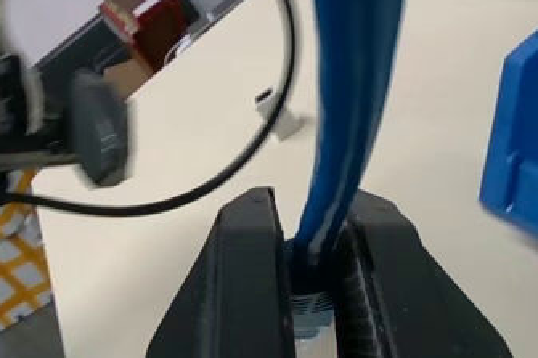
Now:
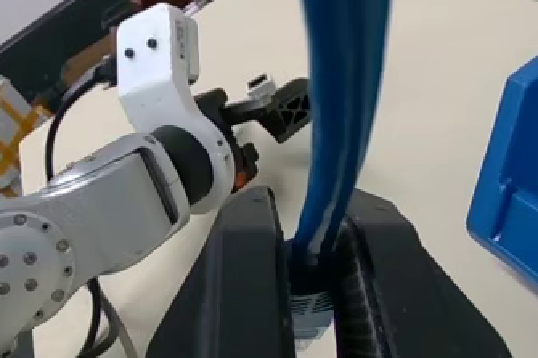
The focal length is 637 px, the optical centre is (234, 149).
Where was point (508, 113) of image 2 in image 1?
[508, 89]
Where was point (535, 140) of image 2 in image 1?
[536, 112]
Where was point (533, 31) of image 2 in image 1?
[522, 25]
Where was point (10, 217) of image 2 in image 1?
moved
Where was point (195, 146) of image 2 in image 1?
moved
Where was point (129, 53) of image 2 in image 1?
moved
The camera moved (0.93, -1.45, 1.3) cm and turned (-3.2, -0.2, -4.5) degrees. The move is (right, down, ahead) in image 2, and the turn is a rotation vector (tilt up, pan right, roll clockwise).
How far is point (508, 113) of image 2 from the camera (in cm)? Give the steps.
In image 1: (508, 89)
Lens distortion: small
With the camera's turn undone = (508, 89) rotated by (3.2, 0.2, 4.5) degrees = (518, 75)
Parallax in y = 75 - 113 = -38 px
Pixels from centre = 75 - 149 = -74 px
Depth = (focal length · move down - pixels from centre · move ahead) / parallax = (637 · (-1.45) - (-74) · 1.3) / (-38) = (-923.65 - (-96.2)) / (-38) = -827.45 / (-38) = 21.8 cm
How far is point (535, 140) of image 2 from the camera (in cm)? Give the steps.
In image 1: (536, 112)
Lens distortion: small
With the camera's turn undone = (536, 112) rotated by (3.2, 0.2, 4.5) degrees = (543, 100)
Parallax in y = 100 - 140 = -40 px
Pixels from centre = 100 - 149 = -49 px
Depth = (focal length · move down - pixels from centre · move ahead) / parallax = (637 · (-1.45) - (-49) · 1.3) / (-40) = (-923.65 - (-63.7)) / (-40) = -859.95 / (-40) = 21.5 cm
